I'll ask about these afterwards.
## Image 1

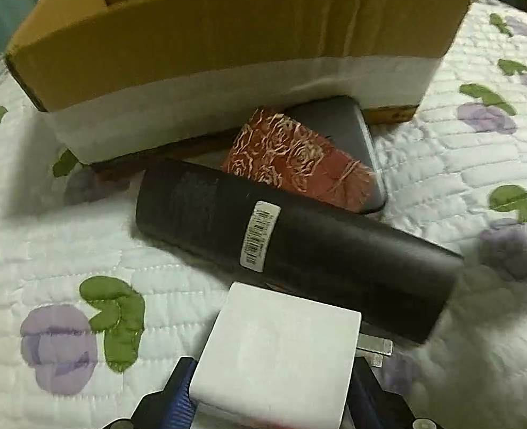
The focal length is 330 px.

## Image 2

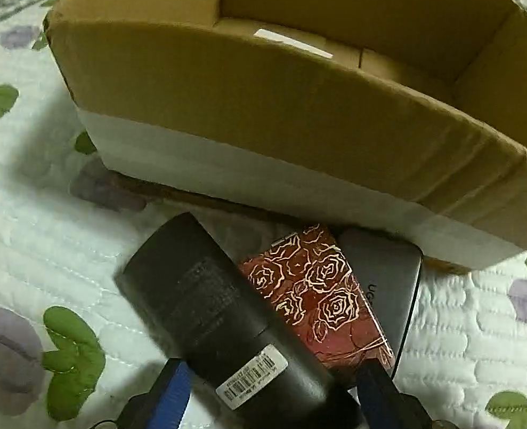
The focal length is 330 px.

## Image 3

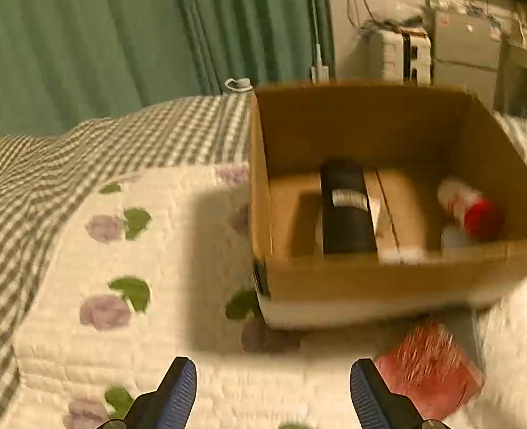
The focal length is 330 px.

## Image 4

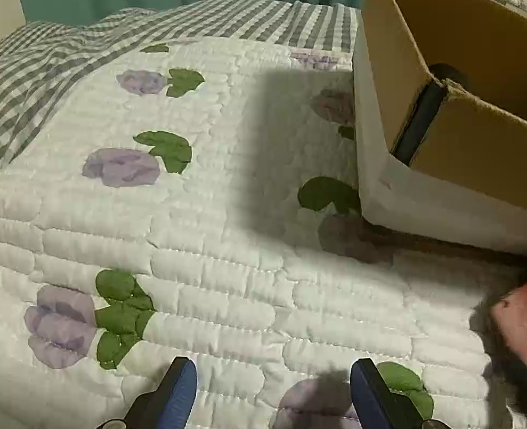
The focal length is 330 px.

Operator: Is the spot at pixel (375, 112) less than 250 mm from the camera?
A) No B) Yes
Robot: B) Yes
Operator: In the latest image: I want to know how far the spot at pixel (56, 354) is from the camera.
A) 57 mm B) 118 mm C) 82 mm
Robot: B) 118 mm
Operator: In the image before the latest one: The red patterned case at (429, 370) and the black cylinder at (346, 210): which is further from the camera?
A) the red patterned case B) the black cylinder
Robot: B) the black cylinder
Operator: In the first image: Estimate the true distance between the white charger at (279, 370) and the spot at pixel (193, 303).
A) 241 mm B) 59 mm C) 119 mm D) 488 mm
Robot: B) 59 mm
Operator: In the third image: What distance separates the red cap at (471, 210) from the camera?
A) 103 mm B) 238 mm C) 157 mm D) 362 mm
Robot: B) 238 mm
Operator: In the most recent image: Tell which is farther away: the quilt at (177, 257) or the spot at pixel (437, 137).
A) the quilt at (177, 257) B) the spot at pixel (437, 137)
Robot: A) the quilt at (177, 257)
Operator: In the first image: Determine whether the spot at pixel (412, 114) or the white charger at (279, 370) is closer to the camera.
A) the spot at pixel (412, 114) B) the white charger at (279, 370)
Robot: B) the white charger at (279, 370)
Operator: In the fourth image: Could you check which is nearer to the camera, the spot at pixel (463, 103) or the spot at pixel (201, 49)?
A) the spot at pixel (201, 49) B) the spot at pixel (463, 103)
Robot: B) the spot at pixel (463, 103)
